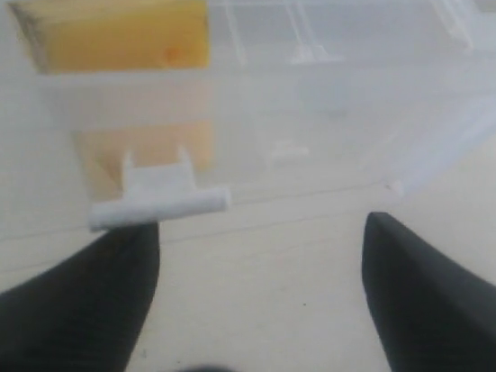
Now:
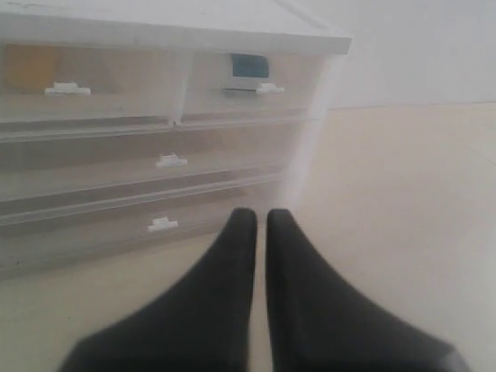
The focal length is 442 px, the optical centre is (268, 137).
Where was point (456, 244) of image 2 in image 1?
out of view
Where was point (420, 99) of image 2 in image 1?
out of view
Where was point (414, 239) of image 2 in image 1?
out of view
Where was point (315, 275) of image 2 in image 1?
on the gripper
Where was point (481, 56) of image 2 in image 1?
out of view
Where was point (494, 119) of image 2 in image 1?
out of view
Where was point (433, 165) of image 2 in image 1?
out of view
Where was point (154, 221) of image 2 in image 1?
[281, 146]
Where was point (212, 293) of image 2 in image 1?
on the gripper
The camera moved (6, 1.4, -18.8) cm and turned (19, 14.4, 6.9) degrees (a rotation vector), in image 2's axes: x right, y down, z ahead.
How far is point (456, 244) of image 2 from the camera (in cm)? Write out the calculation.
Match in image 1: out of view, so can't triangulate
Depth by eye ≈ 56.9 cm
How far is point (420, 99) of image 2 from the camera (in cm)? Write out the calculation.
Match in image 1: out of view, so can't triangulate
Depth by eye ≈ 93.2 cm
